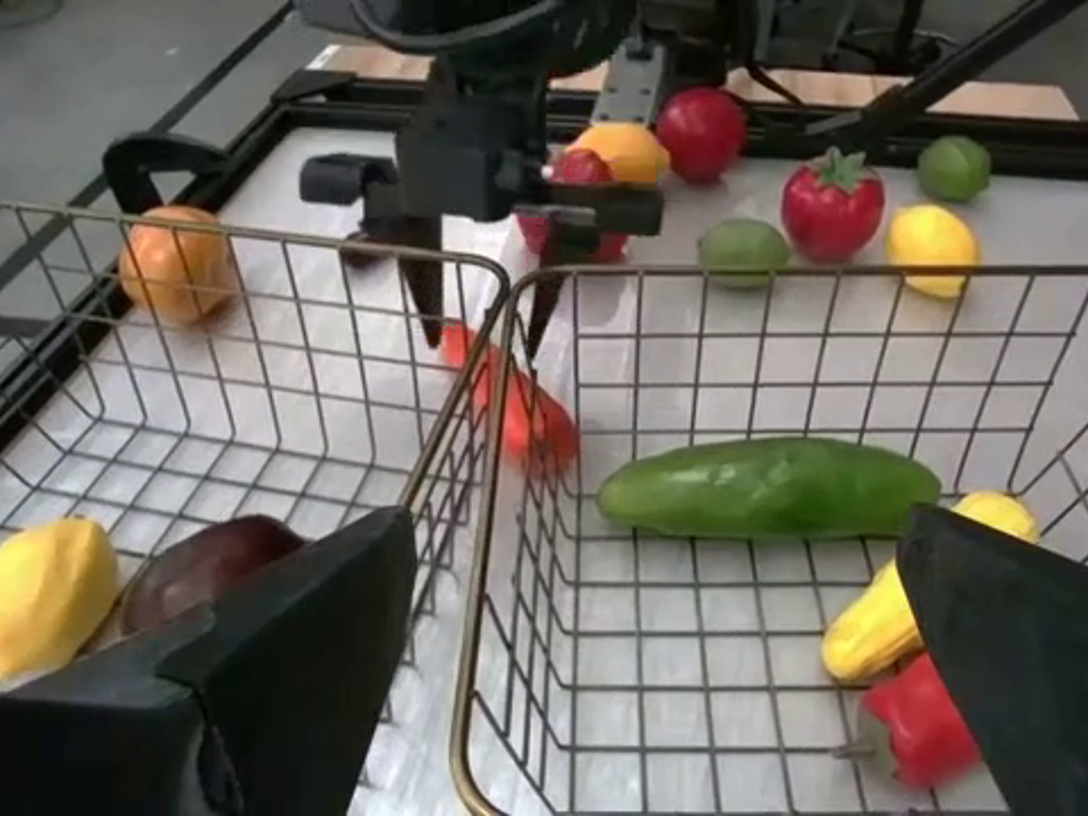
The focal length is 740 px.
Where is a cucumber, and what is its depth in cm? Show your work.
Pixel: (751, 488)
Edge pixels: (601, 487), (939, 487)
Size in pixels = 939 - 601 = 338 px
Physical size ≈ 16.1 cm
Depth = focal length * physical size / size in pixels = 740 * 16.1 / 338 = 35.2 cm
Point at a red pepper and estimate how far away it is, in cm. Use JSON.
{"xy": [912, 724], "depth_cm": 28.0}
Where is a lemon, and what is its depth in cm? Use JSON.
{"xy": [46, 585], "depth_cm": 30.9}
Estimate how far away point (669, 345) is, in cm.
47.7
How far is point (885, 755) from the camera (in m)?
0.288
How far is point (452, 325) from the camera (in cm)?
45.4
